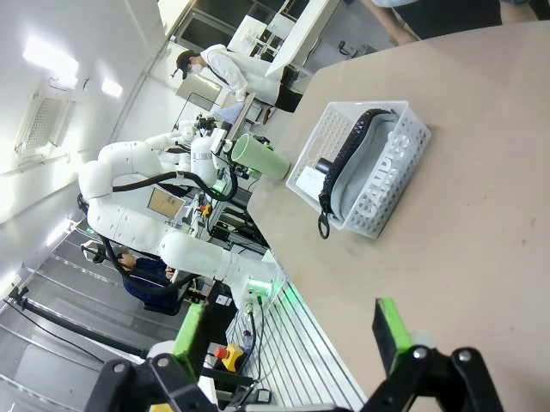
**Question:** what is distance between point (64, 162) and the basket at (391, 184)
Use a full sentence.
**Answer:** In the real scene, point (64, 162) and the basket at (391, 184) are separated by 12.9 ft, point to point.

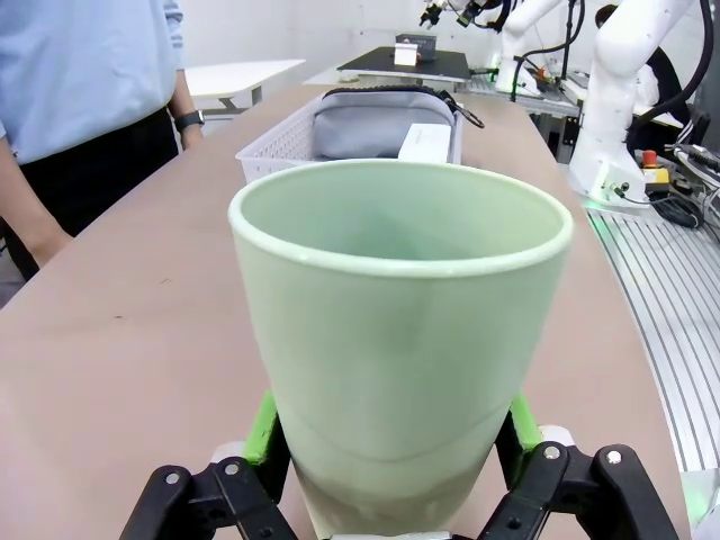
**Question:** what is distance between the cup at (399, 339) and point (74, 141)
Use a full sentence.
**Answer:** In the real scene, the cup at (399, 339) and point (74, 141) are separated by 1.9 ft, point to point.

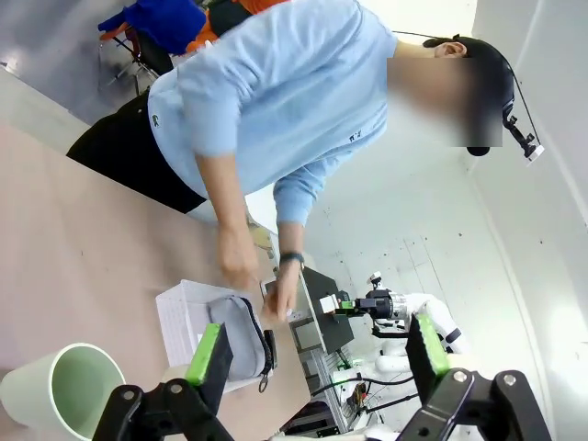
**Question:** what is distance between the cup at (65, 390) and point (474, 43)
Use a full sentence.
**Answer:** In the real scene, the cup at (65, 390) and point (474, 43) are separated by 2.9 ft, point to point.

